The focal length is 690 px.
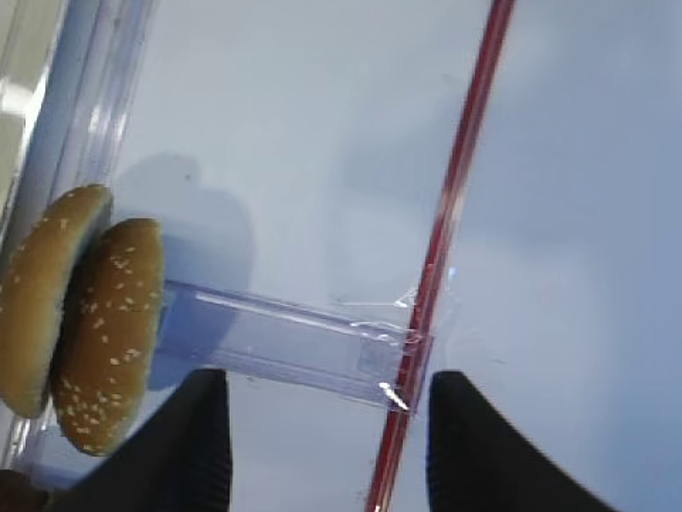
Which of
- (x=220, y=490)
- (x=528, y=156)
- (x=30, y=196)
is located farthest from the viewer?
(x=528, y=156)

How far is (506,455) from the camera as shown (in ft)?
0.29

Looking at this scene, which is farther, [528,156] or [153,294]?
[528,156]

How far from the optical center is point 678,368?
345mm

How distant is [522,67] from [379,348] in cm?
15.2

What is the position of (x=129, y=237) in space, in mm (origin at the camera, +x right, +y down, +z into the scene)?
(-79, -7, 258)

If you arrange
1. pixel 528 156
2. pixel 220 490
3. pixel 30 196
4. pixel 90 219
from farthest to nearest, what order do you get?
pixel 528 156
pixel 30 196
pixel 90 219
pixel 220 490

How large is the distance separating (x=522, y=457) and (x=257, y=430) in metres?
0.25

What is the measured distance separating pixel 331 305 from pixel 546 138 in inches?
5.20

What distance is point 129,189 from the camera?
320 mm

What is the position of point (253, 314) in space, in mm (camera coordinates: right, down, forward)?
(-41, 27, 326)

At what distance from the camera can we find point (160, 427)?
3.78 inches

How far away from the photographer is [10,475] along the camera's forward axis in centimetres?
28.9

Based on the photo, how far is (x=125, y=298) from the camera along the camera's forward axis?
0.787ft

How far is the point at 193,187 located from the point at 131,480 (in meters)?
0.25

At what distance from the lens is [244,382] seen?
0.33 metres

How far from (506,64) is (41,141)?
0.22 meters

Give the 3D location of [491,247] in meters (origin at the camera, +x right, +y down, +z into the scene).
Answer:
(0.073, -0.004, 0.336)

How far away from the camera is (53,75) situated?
0.31 meters

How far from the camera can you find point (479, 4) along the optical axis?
332 millimetres

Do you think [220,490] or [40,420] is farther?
[40,420]

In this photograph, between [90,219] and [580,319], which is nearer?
[90,219]

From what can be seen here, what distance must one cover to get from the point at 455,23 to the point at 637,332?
6.84 inches
